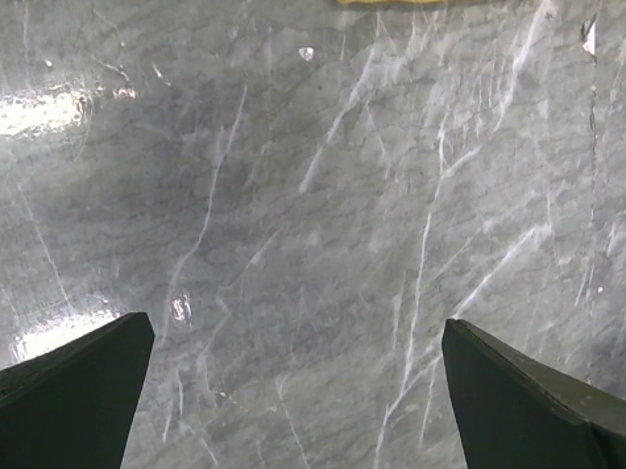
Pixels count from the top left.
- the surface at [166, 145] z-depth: 0.24 meters
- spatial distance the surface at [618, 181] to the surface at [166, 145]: 0.28 meters
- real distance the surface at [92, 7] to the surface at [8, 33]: 0.03 meters
